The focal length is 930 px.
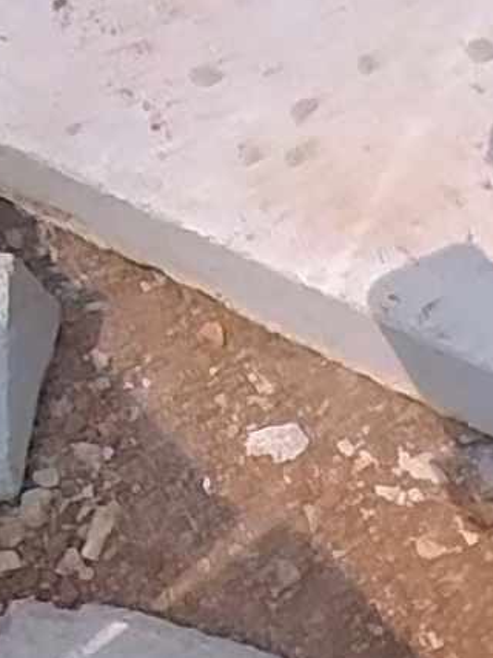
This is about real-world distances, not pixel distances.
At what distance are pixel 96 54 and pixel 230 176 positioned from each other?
0.085 m

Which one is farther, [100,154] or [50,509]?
[50,509]

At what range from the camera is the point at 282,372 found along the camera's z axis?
0.465 metres

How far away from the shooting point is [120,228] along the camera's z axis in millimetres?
414

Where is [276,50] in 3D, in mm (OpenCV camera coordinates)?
(13, -118, 400)

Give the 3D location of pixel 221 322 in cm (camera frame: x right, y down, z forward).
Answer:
(-1.3, -0.3, 47.0)

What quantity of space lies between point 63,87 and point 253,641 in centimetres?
26.1

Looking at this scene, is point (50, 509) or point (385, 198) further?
point (50, 509)

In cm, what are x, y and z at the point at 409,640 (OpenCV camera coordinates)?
(7.6, 14.5, 42.6)

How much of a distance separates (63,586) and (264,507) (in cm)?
9.9

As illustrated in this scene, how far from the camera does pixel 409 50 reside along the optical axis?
0.392m

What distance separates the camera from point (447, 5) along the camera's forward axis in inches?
15.64

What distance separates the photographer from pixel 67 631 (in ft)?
1.299

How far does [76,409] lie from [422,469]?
0.170 meters

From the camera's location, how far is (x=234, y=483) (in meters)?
0.450

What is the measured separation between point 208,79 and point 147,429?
0.169 meters

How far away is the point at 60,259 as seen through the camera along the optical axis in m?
0.487

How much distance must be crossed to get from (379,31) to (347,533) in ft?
0.747

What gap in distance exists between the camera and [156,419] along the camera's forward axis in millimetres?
460

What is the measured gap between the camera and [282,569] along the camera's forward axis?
43.9 centimetres
